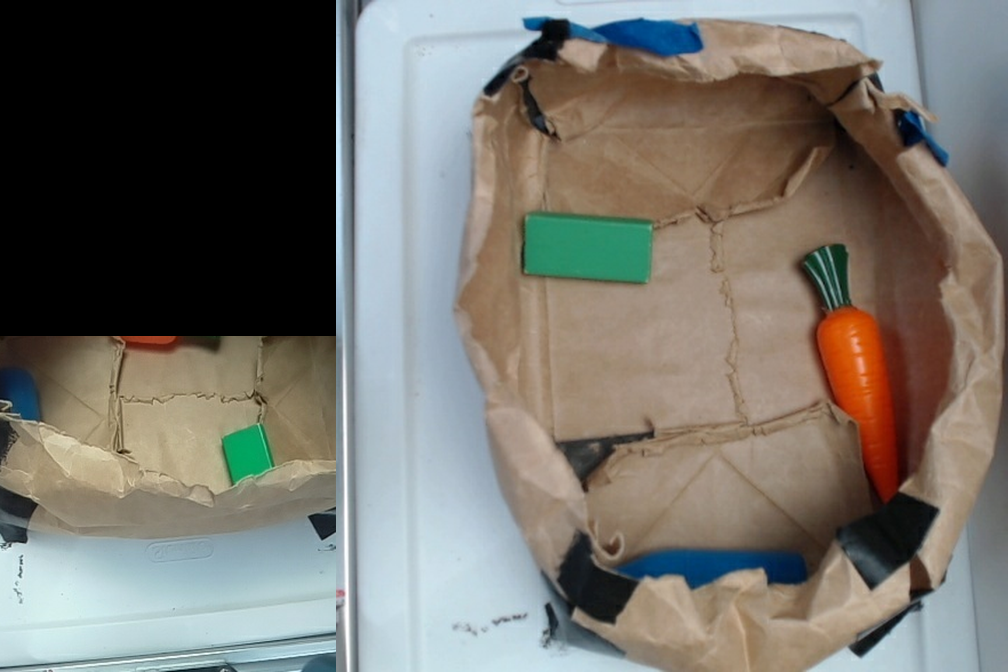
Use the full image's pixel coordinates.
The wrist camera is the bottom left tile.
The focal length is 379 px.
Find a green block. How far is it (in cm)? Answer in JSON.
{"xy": [250, 454], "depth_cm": 26.1}
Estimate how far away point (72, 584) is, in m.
0.277
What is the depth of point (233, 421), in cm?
28.1
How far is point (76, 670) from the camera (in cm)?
27.3
